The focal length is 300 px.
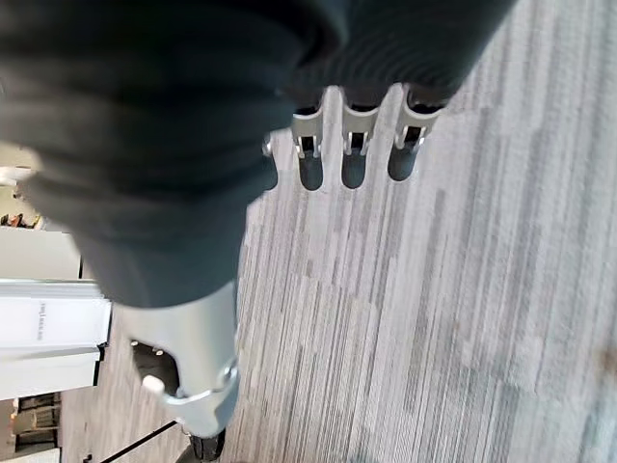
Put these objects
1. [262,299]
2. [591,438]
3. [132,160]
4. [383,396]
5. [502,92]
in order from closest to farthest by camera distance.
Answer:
1. [132,160]
2. [591,438]
3. [502,92]
4. [383,396]
5. [262,299]

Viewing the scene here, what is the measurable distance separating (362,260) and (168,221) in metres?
0.78

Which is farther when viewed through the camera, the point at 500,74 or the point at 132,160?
the point at 500,74

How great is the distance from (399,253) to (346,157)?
60.3cm

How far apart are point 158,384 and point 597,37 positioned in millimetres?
775

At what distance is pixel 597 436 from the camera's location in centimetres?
45.4

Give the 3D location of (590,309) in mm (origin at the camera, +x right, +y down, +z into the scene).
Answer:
(468, 96, 476)

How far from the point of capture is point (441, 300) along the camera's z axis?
64.6cm

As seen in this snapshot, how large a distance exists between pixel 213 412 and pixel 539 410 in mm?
658

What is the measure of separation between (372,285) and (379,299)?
40mm

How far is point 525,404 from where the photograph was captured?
0.53 metres

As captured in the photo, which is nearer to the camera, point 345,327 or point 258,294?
point 345,327

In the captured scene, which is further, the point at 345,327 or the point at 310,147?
the point at 345,327

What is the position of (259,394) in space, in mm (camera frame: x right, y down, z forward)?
(-121, 521, 1082)

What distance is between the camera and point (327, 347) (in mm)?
868

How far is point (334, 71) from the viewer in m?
0.07

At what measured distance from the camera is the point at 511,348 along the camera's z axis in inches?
21.62

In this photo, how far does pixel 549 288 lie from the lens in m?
0.52

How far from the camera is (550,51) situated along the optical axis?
0.53 m

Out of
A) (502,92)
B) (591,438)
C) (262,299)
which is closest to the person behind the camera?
(591,438)

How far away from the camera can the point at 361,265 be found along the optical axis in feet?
2.64

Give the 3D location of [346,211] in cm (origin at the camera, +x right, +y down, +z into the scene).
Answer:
(14.9, -10.2, 85.3)

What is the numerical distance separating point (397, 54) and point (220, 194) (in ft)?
0.16
